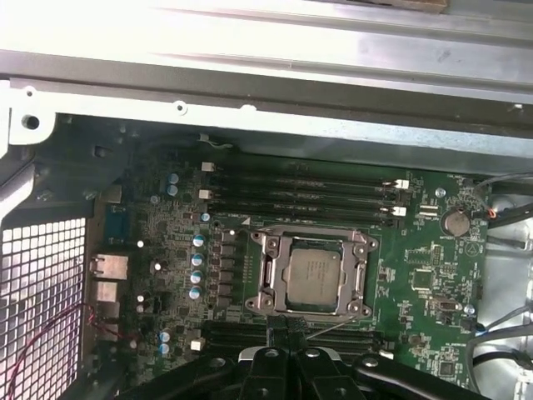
How wide is the cpu, for grasping purposes (centimetres)?
Answer:
4.3 cm or so.
